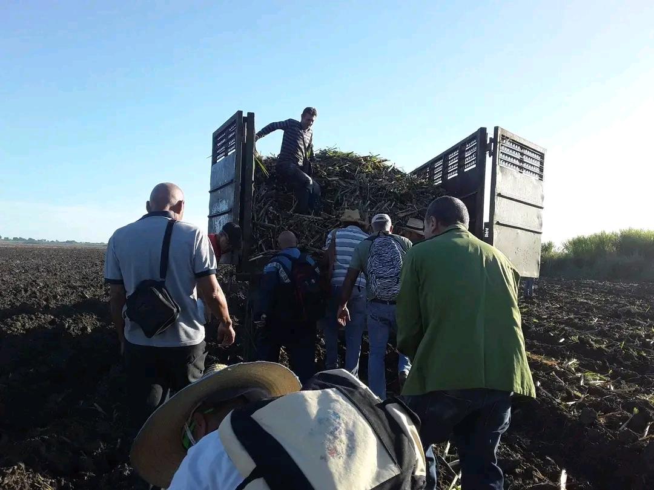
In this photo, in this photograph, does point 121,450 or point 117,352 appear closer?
point 121,450

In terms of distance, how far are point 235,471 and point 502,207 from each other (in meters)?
5.00

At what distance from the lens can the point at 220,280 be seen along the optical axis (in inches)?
416

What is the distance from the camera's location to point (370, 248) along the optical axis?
473 cm

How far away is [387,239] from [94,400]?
343 cm

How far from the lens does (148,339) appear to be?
124 inches

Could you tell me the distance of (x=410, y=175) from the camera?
695 centimetres

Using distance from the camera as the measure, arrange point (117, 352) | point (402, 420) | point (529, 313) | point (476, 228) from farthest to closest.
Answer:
point (529, 313)
point (117, 352)
point (476, 228)
point (402, 420)

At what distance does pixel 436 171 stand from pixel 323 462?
6126mm

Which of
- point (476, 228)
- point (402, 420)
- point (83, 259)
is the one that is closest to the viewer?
point (402, 420)

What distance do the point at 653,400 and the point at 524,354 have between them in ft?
9.90

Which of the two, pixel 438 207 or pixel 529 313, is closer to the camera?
pixel 438 207

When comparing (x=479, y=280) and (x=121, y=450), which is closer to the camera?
(x=479, y=280)

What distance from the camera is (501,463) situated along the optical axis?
13.5ft

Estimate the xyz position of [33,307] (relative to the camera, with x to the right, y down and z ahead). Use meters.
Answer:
(-5.21, 1.10, 9.35)

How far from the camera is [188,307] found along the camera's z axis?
127 inches

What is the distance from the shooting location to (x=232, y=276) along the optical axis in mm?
6617

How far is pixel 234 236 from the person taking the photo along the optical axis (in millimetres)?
5125

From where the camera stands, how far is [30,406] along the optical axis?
534 cm

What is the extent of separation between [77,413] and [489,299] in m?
4.27

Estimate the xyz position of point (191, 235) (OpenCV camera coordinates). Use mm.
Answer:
(-824, -61, 3205)

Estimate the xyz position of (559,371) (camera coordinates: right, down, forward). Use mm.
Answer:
(2592, 1409, 5875)

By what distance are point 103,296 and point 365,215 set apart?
6.72 metres
